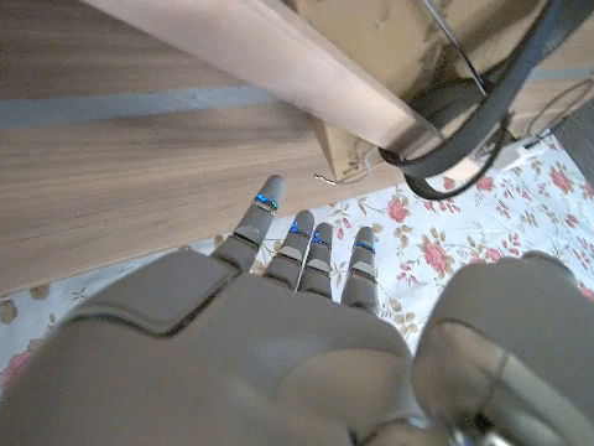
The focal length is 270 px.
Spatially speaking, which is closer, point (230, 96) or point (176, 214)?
point (230, 96)

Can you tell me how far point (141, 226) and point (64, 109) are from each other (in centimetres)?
14.1

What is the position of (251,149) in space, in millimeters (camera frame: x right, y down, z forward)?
(-38, -60, 249)

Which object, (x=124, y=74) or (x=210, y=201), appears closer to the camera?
(x=124, y=74)

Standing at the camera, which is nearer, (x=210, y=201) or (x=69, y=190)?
(x=69, y=190)

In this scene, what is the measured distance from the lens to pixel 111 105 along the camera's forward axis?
0.574ft

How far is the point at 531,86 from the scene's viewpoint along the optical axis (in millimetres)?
319

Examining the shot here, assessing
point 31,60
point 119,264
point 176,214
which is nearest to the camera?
point 31,60

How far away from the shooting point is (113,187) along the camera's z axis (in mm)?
233

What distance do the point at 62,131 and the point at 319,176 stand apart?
0.748 feet

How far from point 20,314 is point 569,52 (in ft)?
2.253

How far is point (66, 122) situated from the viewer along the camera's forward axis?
175 millimetres

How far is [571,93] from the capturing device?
14.85 inches

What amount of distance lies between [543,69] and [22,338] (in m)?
0.669

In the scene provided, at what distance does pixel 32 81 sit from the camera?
15.1 centimetres

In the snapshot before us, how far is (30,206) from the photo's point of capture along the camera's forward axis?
0.222m

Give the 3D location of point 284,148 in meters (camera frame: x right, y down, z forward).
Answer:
(-0.011, -0.065, 0.261)

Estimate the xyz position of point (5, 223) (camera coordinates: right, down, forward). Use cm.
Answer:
(-21.6, 0.1, 22.8)

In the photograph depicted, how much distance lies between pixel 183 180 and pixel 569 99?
0.564m

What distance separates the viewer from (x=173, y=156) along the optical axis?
8.90 inches

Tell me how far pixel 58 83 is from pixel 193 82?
64 millimetres

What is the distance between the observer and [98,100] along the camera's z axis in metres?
0.170

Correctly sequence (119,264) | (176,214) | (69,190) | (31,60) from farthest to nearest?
(119,264)
(176,214)
(69,190)
(31,60)
